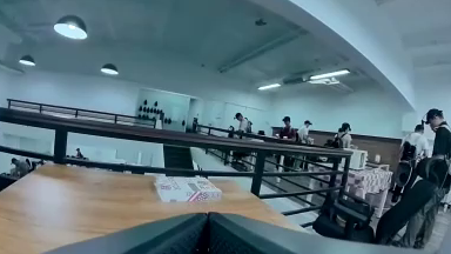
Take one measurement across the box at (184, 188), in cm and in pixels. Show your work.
Real size ≈ 27.4 cm
Endpoints: (156, 188), (219, 188)
Size in the image = 219 - 156 = 63 px
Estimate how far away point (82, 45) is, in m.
5.522
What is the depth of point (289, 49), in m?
5.126
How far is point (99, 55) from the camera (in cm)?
585.4
